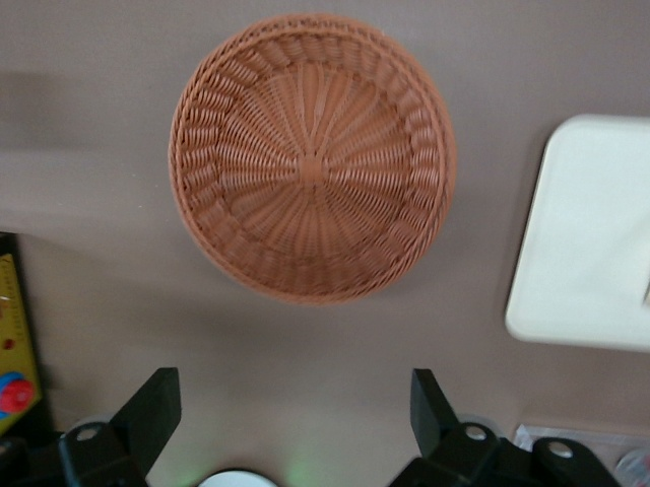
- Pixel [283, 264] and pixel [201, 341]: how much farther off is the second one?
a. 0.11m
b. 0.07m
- b
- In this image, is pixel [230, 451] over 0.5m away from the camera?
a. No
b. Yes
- b
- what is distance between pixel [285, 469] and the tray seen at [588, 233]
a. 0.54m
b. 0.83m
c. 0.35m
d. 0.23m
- a
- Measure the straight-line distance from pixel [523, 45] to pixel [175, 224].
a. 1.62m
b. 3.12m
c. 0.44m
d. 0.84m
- c
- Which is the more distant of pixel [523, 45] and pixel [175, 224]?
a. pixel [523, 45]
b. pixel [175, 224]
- b
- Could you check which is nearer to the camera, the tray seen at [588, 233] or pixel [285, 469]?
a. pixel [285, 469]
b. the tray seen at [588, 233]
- b
